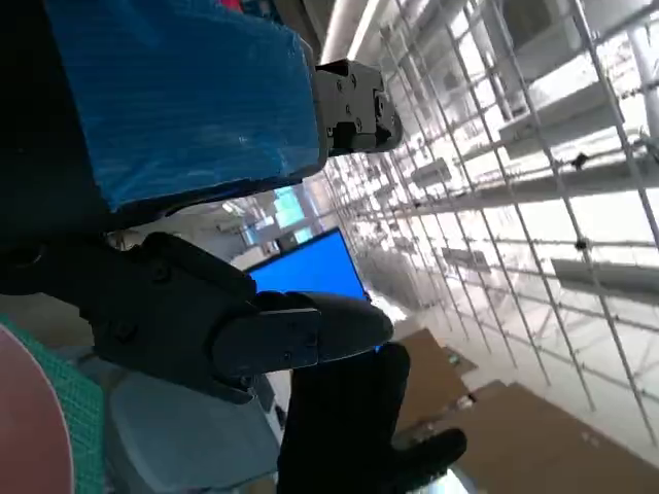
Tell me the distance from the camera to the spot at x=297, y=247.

About 1.32 metres

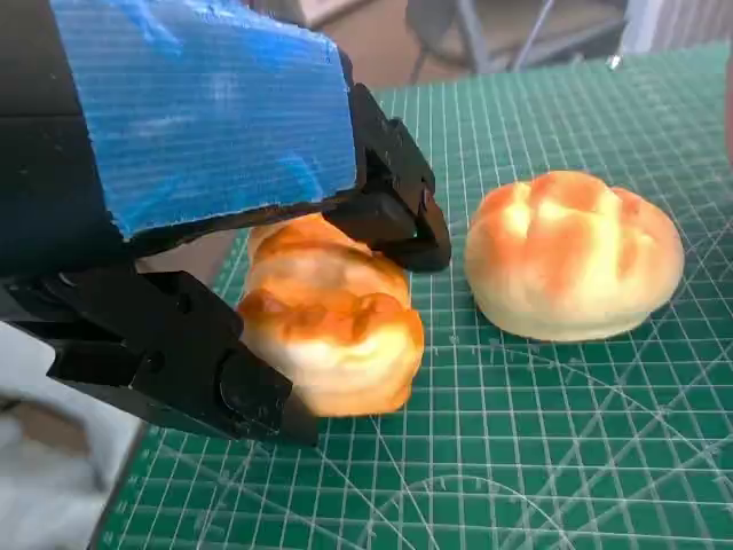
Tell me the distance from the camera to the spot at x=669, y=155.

About 0.24 metres

